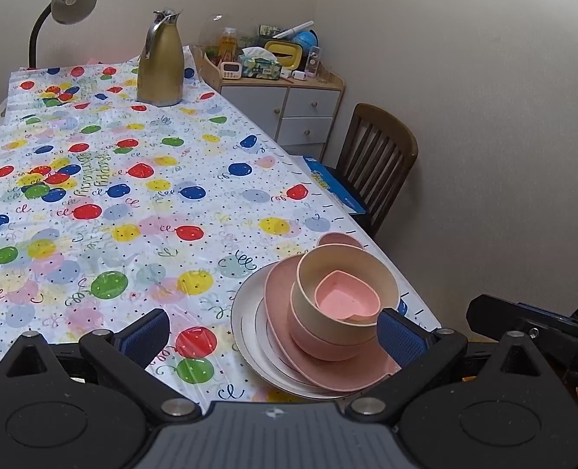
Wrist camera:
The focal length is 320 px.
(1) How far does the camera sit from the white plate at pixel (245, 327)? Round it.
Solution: I'd say 14 inches.
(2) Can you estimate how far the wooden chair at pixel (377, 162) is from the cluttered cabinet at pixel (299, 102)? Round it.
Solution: The distance is about 16 inches.
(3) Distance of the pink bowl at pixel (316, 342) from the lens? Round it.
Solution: 12 inches or so.
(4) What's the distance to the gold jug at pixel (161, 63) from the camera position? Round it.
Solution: I'd say 29 inches.
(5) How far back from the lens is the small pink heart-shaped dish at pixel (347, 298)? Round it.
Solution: 14 inches, roughly.
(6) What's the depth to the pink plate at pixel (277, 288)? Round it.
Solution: Maybe 16 inches.
